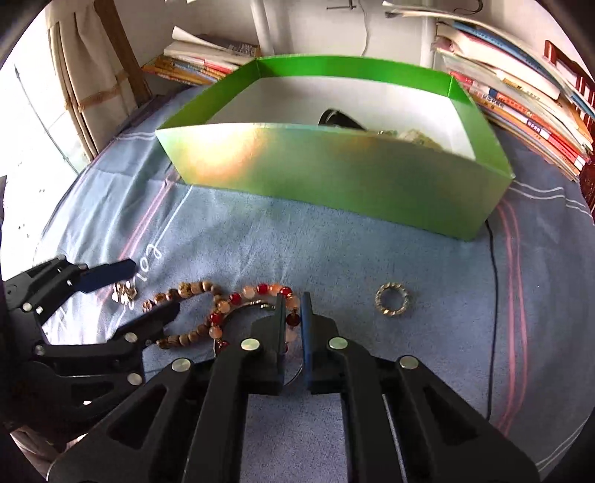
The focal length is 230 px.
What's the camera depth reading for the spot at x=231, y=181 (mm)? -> roughly 190mm
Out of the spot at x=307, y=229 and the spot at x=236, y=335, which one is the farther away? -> the spot at x=307, y=229
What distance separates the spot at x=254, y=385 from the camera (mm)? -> roughly 63mm
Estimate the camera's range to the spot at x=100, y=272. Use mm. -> roughly 126mm
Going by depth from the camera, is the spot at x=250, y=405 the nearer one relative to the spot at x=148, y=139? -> yes
